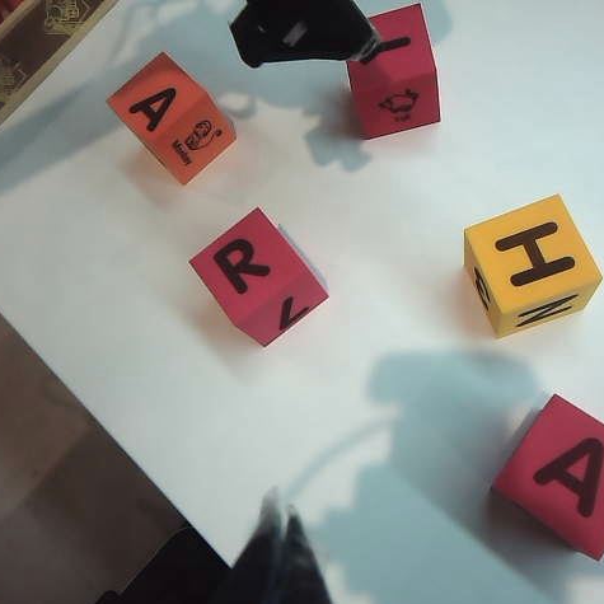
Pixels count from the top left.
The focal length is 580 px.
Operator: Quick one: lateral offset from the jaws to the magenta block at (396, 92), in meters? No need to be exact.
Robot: 0.04 m right
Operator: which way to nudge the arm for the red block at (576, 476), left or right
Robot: right
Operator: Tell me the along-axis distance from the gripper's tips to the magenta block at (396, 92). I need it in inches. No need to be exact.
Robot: 12 in
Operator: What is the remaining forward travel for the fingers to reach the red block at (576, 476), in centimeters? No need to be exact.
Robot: 12 cm
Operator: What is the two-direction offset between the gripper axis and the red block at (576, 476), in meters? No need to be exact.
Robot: 0.11 m right, 0.11 m down
